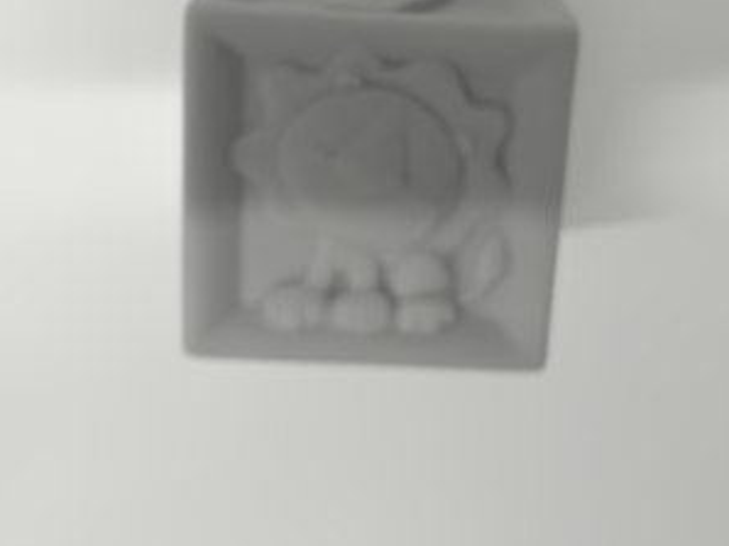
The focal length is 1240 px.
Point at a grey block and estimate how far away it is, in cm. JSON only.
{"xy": [380, 101], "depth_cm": 17.5}
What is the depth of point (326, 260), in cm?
18.1
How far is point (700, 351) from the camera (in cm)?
24.0
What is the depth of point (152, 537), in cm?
25.2
